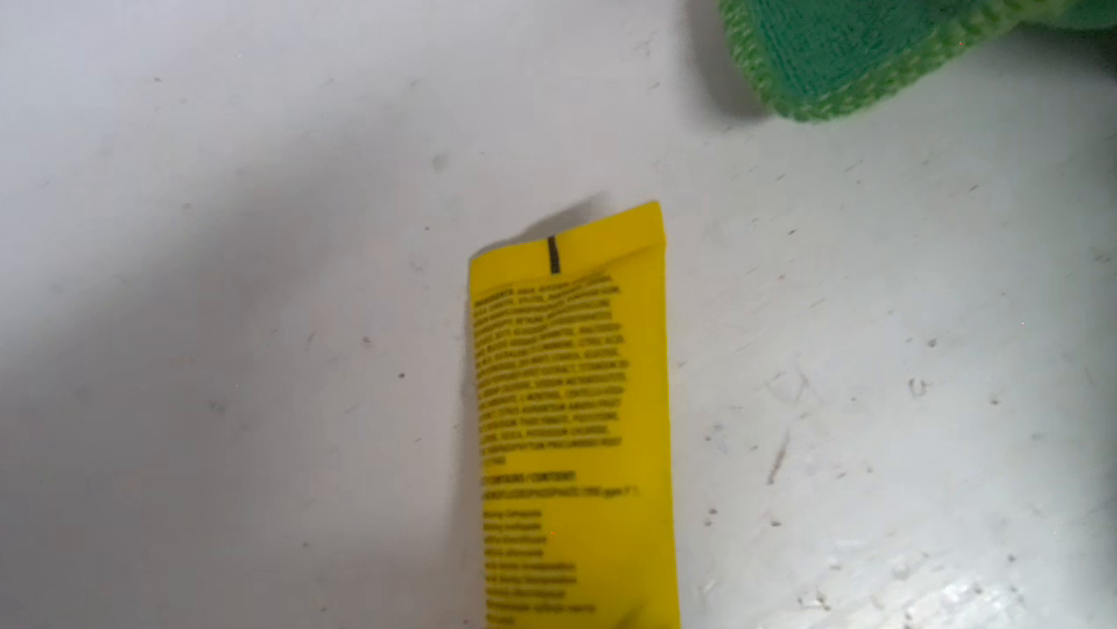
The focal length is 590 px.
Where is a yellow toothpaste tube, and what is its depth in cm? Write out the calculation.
Pixel: (578, 474)
Opposite edges: (484, 577), (676, 567)
Size in the image = √((676 − 484)² + (577 − 567)²) = 192 px
True size ≈ 3.4 cm
Depth = focal length × true size ÷ size in the image = 590 × 3.4 ÷ 192 = 10.4 cm
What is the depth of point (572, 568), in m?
0.10
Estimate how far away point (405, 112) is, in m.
0.13
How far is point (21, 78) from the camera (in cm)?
13.9
